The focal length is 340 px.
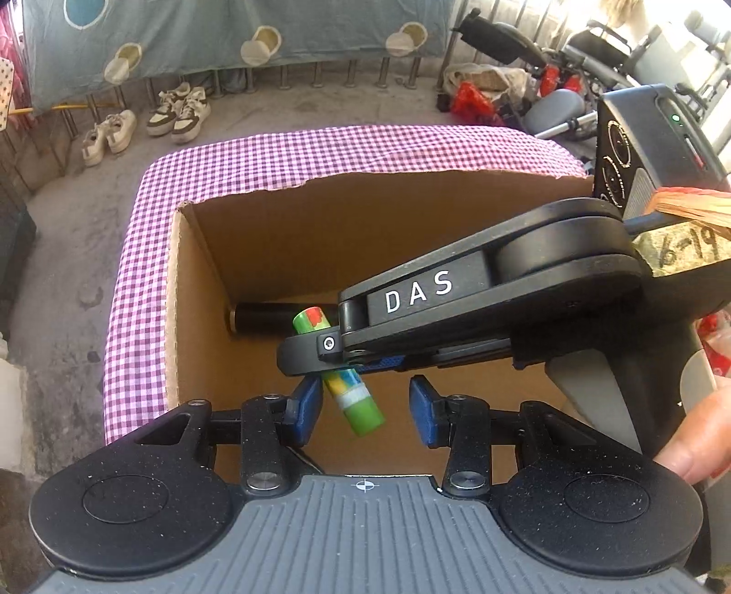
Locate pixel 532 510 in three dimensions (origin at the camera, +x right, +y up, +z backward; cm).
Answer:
(3.0, -3.8, -4.9)

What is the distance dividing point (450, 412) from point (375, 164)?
0.300m

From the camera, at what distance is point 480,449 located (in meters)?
0.073

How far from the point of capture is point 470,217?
0.742 feet

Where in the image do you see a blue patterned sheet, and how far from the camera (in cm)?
(182, 32), 79.1 cm

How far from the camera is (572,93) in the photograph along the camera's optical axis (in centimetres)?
71.7

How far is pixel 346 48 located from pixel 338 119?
0.319m

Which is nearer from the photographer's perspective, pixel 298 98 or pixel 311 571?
pixel 311 571

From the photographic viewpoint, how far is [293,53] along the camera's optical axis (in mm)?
1024

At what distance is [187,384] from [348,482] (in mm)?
91

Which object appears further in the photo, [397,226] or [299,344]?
[397,226]

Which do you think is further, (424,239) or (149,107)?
(149,107)

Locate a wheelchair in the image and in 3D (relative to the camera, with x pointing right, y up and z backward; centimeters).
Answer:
[594, 60], at (80.4, 85.1, -77.9)

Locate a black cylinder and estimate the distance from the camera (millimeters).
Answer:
(265, 317), 226 millimeters

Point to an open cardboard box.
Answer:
[182, 292]

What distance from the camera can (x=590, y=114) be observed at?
690 millimetres

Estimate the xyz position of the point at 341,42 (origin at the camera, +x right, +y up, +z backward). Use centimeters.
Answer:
(-9.5, 97.6, -102.7)

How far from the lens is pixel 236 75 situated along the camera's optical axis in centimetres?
106.4

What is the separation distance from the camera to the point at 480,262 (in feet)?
0.248

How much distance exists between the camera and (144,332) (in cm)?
22.4

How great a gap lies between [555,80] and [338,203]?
1.403 meters

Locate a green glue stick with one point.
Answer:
[338, 373]
